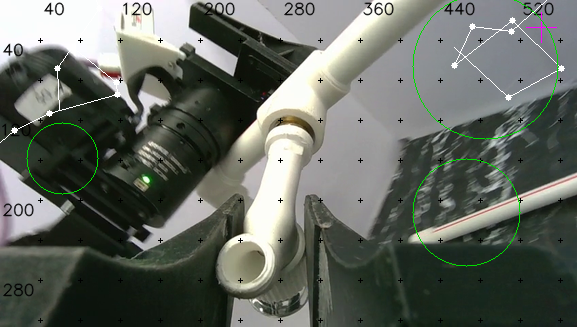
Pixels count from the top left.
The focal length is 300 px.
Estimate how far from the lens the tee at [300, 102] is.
Estimated at 16.6 cm.
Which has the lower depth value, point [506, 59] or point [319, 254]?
The nearer one is point [319, 254].
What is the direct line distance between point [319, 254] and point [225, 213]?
4.3 cm or so.
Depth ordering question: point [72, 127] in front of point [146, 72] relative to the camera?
yep
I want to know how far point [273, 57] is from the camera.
Roughly 21.6 cm from the viewpoint.
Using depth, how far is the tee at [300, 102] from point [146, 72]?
approx 14.5 cm
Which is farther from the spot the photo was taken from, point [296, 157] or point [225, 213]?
Point [296, 157] is the farther one.
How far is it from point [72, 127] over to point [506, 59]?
Straight line: 67.4 cm.
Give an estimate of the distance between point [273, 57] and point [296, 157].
Around 10.0 cm, point to point.
